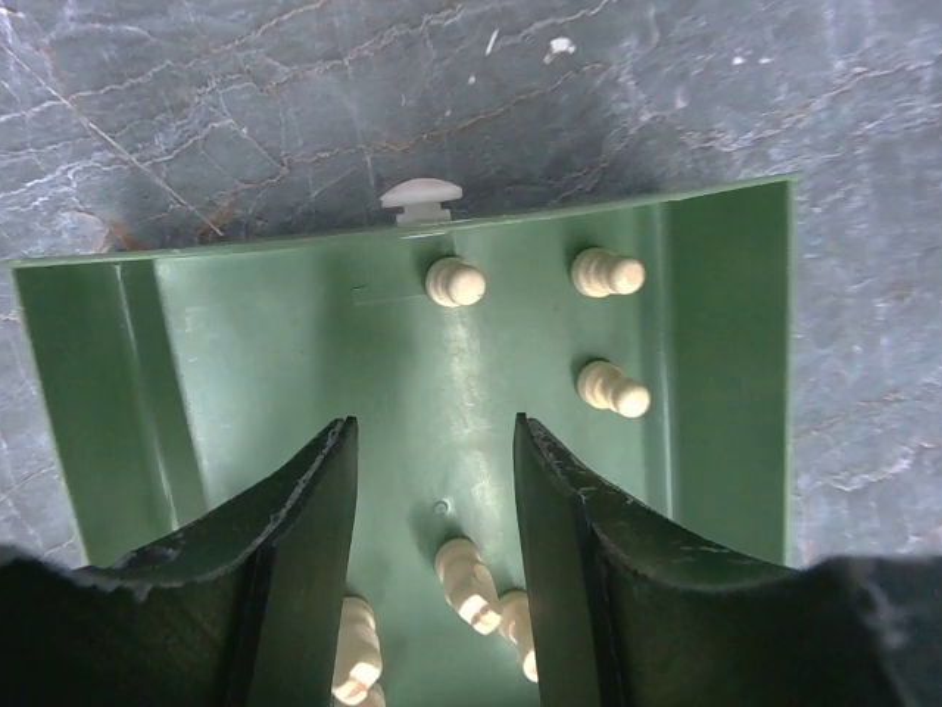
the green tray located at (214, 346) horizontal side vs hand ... Left.
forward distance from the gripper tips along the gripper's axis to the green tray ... 5 centimetres.
